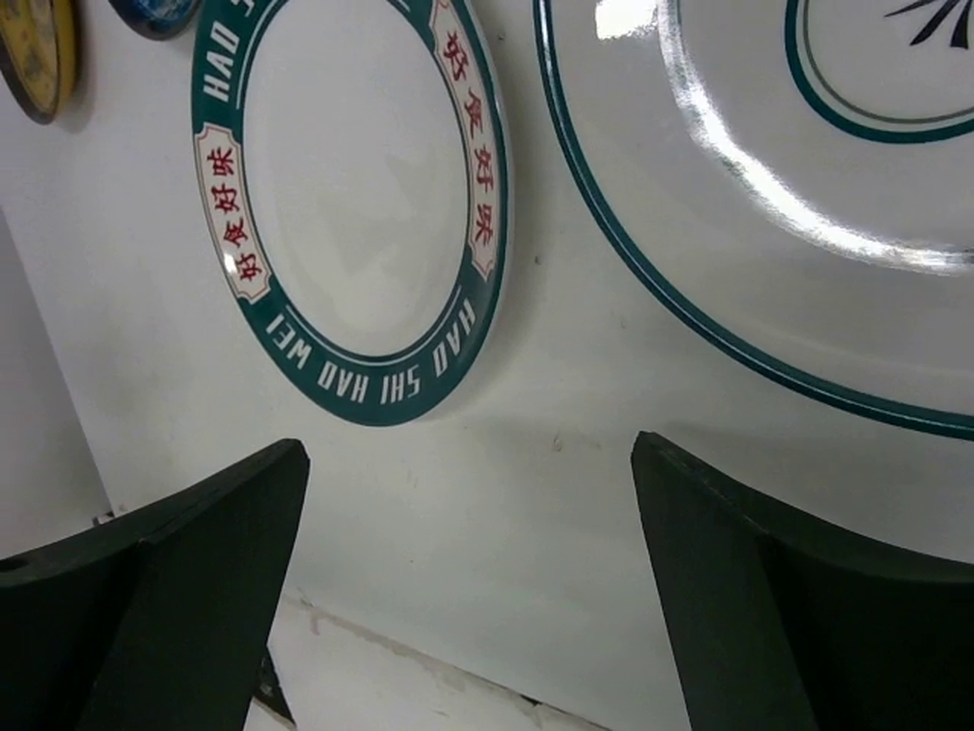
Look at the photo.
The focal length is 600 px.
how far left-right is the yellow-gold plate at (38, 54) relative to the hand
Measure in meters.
Estimate: 0.293 m left.
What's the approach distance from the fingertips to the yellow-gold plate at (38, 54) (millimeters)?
335 mm forward.
